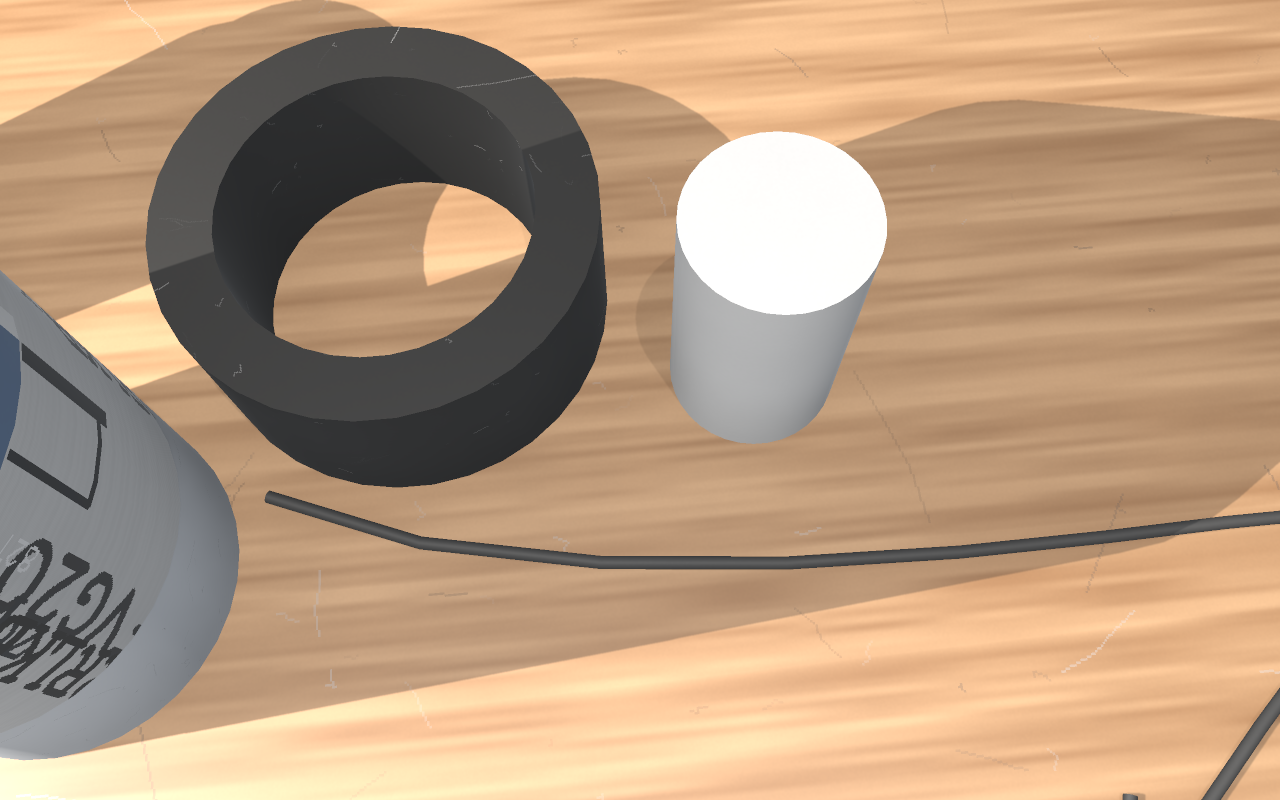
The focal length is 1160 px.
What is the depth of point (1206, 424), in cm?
30.4
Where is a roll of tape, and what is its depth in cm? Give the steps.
Position in the image: (342, 150)
Opposite edges: (240, 75), (551, 422)
Size in the image = √((551 − 240)² + (422 − 75)²) = 466 px
True size ≈ 11.5 cm
Depth = focal length × true size / size in the image = 1160 × 11.5 / 466 = 28.6 cm
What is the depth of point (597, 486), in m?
0.30
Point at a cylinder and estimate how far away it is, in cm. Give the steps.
Position in the image: (769, 281)
Opposite edges: (675, 252), (856, 321)
Size in the image = √((856 − 675)² + (321 − 252)²) = 194 px
True size ≈ 4.2 cm
Depth = focal length × true size / size in the image = 1160 × 4.2 / 194 = 25.1 cm
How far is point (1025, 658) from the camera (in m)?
0.28
